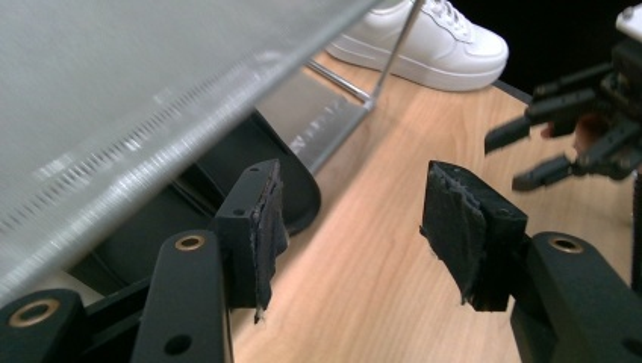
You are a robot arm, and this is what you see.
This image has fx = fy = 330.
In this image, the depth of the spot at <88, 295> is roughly 256 mm.
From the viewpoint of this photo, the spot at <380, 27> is 422 mm away.
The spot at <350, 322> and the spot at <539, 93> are 261 mm apart.
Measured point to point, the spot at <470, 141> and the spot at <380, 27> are 191 mm apart.
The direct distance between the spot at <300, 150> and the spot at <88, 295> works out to 233 mm.
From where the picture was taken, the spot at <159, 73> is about 155 mm away.
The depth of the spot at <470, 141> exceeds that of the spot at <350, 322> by 148 mm.
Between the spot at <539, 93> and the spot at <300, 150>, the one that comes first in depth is the spot at <539, 93>.
